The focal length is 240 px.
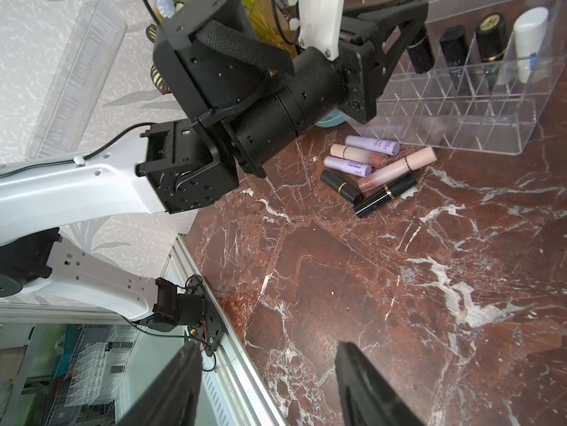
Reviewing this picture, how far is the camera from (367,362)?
8.1 cm

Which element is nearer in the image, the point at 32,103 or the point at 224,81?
the point at 224,81

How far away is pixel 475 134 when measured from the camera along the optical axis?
0.917ft

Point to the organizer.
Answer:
(469, 121)

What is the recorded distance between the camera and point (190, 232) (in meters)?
0.72

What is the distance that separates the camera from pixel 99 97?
0.56 m

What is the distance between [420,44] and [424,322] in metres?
0.27

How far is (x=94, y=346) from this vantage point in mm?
786

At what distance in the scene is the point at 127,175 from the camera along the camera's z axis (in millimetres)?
200

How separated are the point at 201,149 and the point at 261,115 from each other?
0.201 ft

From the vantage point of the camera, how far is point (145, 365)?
2.263 feet

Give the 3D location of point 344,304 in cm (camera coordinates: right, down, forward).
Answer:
(8.1, 11.5, 32.9)

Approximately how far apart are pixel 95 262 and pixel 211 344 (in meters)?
0.27

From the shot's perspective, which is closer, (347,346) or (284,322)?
(347,346)

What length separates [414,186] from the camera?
0.31 meters

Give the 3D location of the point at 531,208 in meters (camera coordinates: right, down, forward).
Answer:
(0.225, -0.004, 0.235)

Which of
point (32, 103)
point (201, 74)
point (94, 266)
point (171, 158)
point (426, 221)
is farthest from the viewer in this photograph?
point (32, 103)

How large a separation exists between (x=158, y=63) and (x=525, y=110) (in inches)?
13.32
